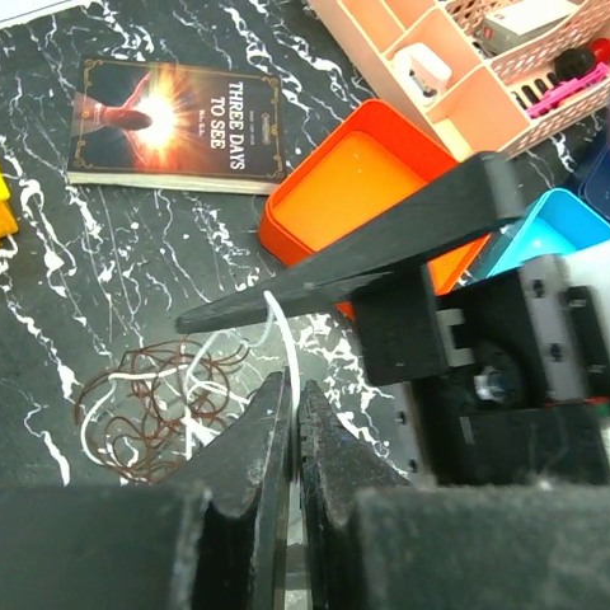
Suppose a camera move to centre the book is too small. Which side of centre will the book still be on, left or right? left
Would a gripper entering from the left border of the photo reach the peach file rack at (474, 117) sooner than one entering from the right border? no
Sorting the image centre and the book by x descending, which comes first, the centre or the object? the centre
